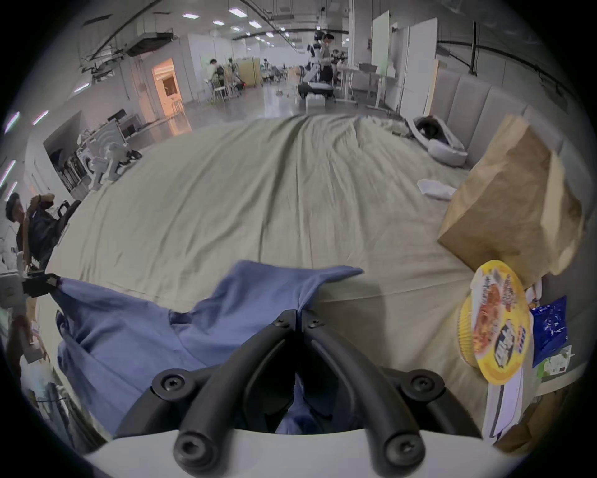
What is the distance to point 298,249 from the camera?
0.25m

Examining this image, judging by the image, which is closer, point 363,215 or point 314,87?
point 363,215

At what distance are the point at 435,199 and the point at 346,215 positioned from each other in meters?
0.23

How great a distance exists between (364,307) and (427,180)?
0.34 metres

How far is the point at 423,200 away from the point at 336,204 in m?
0.20

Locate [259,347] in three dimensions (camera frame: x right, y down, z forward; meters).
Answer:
(-0.017, 0.047, 0.067)

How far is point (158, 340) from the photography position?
0.529ft

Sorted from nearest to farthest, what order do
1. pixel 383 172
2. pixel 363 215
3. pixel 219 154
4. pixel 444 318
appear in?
pixel 444 318
pixel 363 215
pixel 383 172
pixel 219 154

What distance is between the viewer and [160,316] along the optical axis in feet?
0.58

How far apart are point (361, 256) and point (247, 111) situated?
369.3 centimetres

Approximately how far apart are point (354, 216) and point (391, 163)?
0.23 meters

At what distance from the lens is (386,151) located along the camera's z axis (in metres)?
0.42

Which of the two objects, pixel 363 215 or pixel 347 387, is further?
pixel 363 215

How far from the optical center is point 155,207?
332 millimetres

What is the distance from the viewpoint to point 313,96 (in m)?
2.38

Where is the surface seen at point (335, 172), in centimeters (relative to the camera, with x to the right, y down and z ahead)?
(7.9, -14.5, 36.0)

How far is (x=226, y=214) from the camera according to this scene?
0.986 feet

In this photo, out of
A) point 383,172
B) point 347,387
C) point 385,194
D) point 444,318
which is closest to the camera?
point 347,387

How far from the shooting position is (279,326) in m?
0.09

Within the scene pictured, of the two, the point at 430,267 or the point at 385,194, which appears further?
the point at 385,194

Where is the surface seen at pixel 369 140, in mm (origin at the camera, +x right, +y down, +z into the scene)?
(218, -304, 464)

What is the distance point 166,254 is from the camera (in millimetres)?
255

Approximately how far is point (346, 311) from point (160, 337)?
247mm
